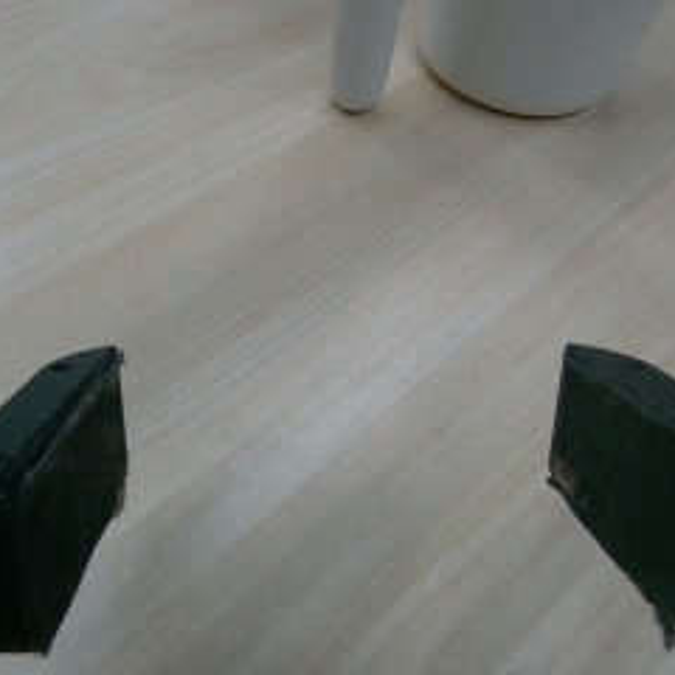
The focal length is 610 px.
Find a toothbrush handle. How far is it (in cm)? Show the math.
Location: (361, 37)
Endpoints: (336, 52), (389, 57)
Size in pixels = √((389 - 336)² + (57 - 52)²) = 53 px
Real size ≈ 1.6 cm
Depth = focal length × real size / size in pixels = 610 × 1.6 / 53 = 18.4 cm
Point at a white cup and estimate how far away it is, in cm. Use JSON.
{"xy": [530, 54], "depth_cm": 18.3}
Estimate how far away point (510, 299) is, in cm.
16.0
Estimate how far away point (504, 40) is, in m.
0.181
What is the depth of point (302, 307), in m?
0.154
